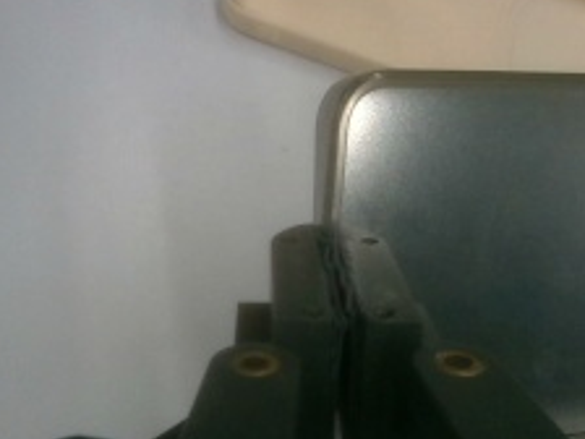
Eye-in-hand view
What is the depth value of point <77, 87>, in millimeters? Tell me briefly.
199 millimetres from the camera.
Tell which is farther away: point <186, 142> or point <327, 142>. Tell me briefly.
Point <186, 142> is more distant.
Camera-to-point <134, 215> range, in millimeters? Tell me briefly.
Close to 185 millimetres.
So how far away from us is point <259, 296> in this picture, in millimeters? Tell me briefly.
About 181 millimetres from the camera.
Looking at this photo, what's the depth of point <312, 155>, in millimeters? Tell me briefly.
Approximately 203 millimetres.
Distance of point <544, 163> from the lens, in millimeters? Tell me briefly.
Looks like 94 millimetres.
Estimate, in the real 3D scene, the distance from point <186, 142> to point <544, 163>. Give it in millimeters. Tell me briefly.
Around 130 millimetres.
